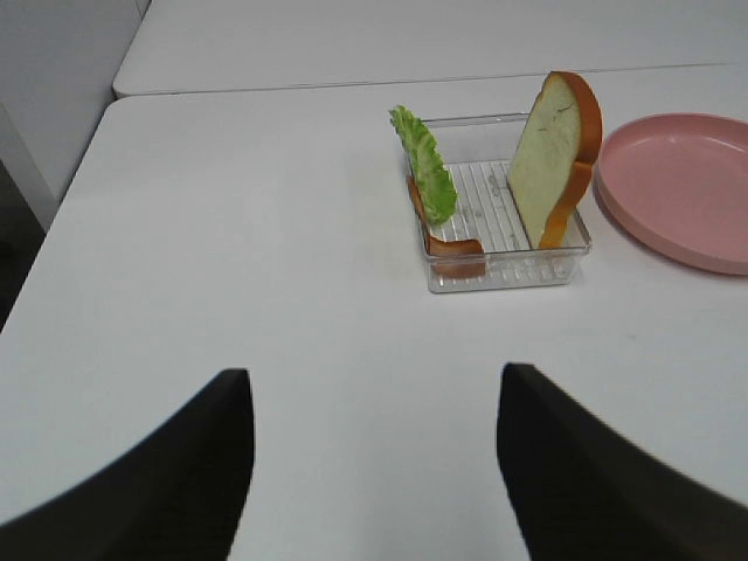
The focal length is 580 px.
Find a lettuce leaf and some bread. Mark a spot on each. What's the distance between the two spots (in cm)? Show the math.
Lettuce leaf: pixel (437, 192), depth ≈ 52.7 cm
Bread: pixel (562, 134), depth ≈ 46.0 cm
Offset across the image ≈ 9.9 cm
Depth offset = 52.7 − 46.0 = 6.7 cm
Distance = √(offset across the image² + depth offset²) = √(9.9² + 6.7²) = 12.0 cm
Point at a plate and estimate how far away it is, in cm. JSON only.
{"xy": [671, 175], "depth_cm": 57.8}
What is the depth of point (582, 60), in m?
0.747
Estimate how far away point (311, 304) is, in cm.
48.1
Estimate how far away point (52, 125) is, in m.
0.575
